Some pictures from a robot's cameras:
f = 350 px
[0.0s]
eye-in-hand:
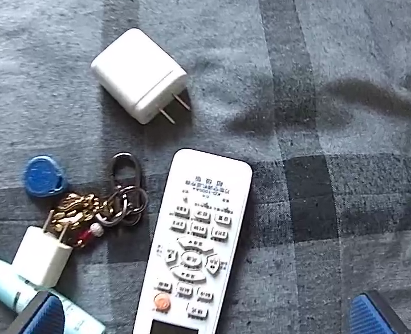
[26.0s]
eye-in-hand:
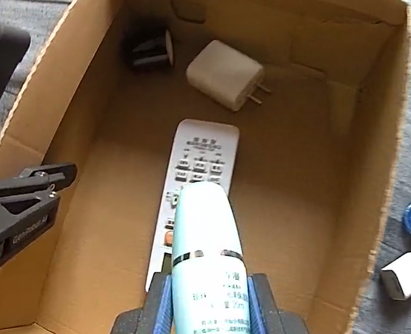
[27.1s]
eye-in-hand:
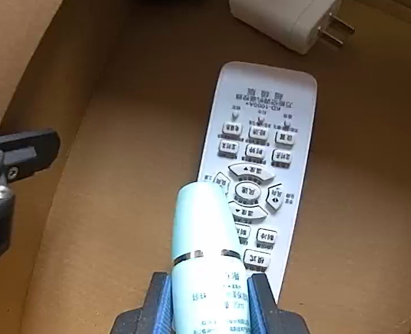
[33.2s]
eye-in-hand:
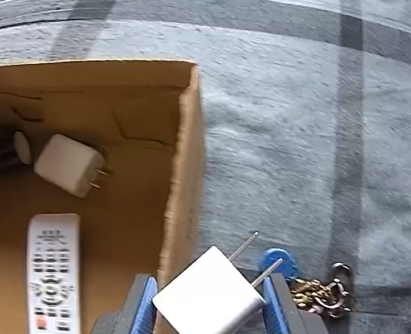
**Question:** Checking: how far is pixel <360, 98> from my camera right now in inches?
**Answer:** 12.8 inches.

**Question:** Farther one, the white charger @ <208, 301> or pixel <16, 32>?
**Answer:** Pixel <16, 32>.

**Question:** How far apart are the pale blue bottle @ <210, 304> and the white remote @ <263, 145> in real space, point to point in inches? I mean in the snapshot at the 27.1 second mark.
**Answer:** 3.1 inches.

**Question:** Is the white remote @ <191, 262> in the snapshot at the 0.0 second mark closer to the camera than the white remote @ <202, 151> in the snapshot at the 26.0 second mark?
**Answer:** Yes.

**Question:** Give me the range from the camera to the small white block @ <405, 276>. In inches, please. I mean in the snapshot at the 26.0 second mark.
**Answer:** 8.7 inches.

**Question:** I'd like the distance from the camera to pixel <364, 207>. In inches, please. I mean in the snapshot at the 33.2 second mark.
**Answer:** 11.2 inches.

